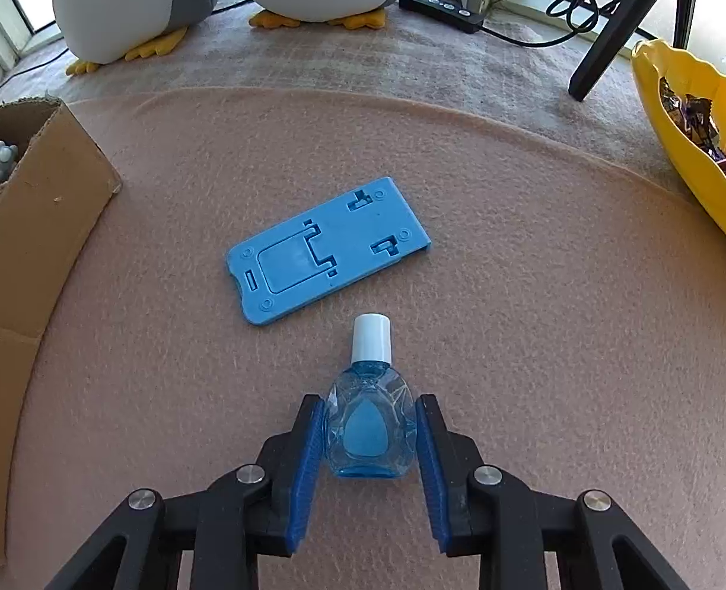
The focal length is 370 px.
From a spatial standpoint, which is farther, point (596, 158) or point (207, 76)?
point (207, 76)

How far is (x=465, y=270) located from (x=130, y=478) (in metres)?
0.166

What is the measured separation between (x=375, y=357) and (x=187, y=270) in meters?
0.091

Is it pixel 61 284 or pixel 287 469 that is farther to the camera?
pixel 61 284

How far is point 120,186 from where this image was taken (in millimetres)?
166

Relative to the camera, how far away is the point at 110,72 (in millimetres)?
223

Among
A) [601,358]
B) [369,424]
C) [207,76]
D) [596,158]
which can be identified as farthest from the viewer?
[207,76]

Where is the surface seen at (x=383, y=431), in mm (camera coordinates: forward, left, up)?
(107, -6, -42)

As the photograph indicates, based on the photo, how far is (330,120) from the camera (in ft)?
0.579

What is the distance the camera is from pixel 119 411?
12.6cm

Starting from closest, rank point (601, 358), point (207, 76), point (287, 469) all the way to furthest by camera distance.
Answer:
1. point (287, 469)
2. point (601, 358)
3. point (207, 76)

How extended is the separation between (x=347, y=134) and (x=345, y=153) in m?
0.013

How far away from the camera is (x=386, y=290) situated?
0.143 meters

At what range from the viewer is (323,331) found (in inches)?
5.41

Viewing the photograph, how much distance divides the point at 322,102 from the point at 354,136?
0.033m

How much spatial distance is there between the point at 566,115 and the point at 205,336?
0.234 m

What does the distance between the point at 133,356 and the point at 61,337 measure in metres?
0.053

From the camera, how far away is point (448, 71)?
195 mm

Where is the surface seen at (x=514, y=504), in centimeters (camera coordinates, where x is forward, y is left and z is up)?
(6.5, -3.3, -4.5)

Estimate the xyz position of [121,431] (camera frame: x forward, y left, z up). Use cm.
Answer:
(12.3, 10.3, -5.7)

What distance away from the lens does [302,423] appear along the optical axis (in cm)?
9.9

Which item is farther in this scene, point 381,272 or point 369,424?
point 381,272

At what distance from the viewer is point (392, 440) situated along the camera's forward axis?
0.106 m
